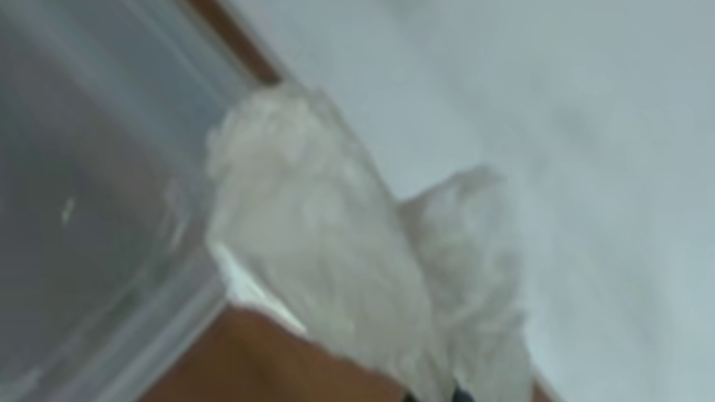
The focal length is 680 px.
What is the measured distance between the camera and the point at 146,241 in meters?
0.390

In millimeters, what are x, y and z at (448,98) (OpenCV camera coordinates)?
(56, -63, 407)

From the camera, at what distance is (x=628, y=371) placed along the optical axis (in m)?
0.465

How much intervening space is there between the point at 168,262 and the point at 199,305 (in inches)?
1.18

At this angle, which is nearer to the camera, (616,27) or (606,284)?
(616,27)

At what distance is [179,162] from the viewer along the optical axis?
41.2 cm

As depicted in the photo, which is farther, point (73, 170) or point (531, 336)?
point (531, 336)

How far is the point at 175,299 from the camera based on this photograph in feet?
1.280

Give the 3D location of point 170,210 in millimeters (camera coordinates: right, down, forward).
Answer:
(-105, 5, 401)

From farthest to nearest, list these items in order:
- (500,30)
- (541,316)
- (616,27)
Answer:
(541,316) > (500,30) > (616,27)

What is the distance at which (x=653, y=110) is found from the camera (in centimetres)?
33.2

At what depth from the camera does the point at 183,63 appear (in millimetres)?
431

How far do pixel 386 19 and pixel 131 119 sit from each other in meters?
0.158

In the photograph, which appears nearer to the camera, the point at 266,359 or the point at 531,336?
the point at 266,359

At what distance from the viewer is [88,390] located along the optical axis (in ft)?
1.169

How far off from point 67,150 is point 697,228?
0.348 m

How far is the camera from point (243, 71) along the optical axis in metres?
0.457

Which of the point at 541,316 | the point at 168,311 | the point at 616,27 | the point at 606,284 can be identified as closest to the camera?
the point at 616,27

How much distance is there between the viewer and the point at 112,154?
1.289 ft

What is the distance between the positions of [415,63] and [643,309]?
0.216 meters

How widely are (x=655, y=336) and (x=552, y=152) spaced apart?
152mm

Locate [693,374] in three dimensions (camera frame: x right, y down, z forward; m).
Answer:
(0.225, 0.117, 0.429)

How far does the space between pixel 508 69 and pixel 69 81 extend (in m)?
0.243
